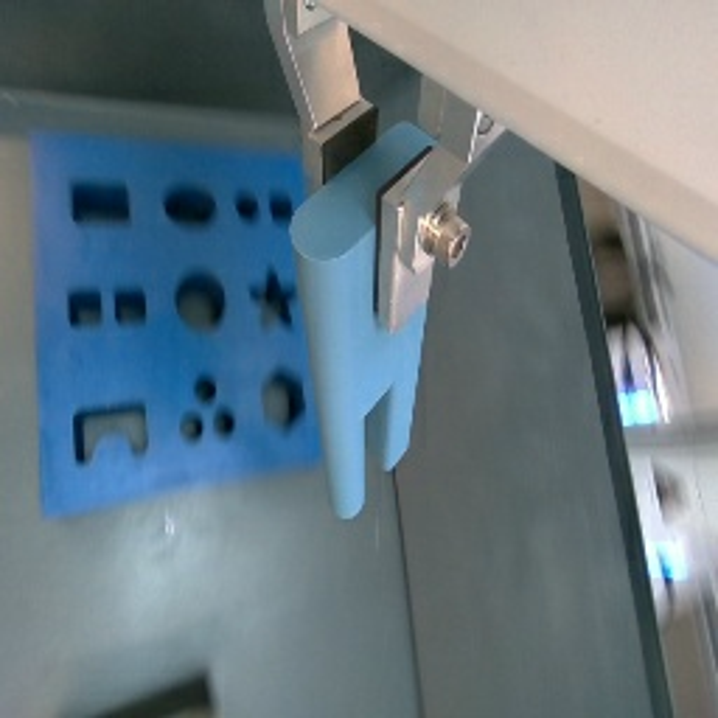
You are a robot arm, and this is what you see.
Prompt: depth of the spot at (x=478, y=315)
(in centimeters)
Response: The spot at (x=478, y=315) appears at a camera distance of 45 cm.

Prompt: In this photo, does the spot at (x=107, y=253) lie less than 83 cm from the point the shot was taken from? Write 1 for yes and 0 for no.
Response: 1

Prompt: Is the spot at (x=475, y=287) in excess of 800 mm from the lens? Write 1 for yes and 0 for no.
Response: 0

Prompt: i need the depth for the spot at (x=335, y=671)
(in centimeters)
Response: The camera is separated from the spot at (x=335, y=671) by 43 cm.

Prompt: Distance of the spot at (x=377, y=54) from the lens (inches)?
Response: Measured from the camera, the spot at (x=377, y=54) is 18 in away.

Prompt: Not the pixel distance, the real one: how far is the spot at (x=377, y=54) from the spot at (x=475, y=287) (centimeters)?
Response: Going straight from the spot at (x=377, y=54) to the spot at (x=475, y=287) covers 21 cm.

